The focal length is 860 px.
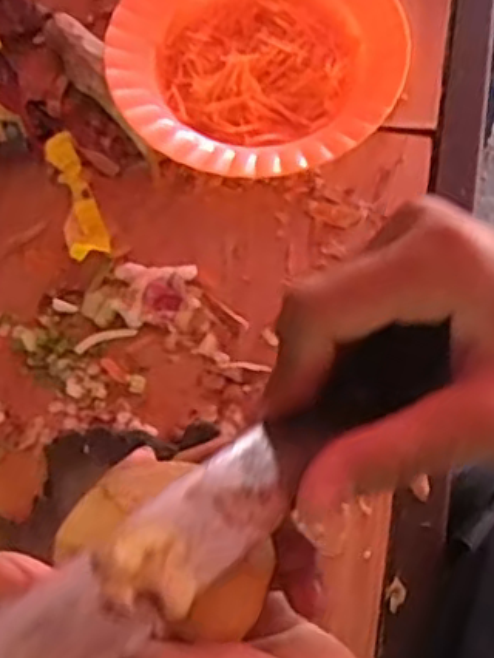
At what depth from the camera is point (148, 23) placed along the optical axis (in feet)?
2.231

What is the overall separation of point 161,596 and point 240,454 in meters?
0.052

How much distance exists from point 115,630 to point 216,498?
0.149ft

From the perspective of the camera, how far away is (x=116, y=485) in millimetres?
255

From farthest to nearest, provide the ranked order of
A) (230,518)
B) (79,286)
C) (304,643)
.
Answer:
1. (79,286)
2. (304,643)
3. (230,518)

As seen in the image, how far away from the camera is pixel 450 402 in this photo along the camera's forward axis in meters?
0.239

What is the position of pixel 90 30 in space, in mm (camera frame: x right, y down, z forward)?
(-122, -237, 723)

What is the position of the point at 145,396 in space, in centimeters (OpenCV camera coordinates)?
(-6.7, 4.6, 60.0)

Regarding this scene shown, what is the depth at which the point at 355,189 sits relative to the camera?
24.70 inches

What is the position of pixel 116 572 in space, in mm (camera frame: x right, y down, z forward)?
(-31, 58, 211)

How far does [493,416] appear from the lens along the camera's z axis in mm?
237

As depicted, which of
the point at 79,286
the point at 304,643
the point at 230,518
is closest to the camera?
the point at 230,518

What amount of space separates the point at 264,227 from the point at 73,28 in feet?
0.731

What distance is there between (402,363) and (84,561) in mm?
110

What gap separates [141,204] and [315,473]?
457 millimetres

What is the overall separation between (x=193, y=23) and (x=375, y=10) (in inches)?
5.54

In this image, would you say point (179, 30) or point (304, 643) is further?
point (179, 30)

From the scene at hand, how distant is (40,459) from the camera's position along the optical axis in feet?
1.932

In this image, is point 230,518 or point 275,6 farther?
point 275,6

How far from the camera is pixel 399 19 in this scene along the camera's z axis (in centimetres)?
64.9

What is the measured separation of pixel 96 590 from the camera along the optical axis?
0.210 meters

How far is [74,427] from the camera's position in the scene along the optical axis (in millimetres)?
598
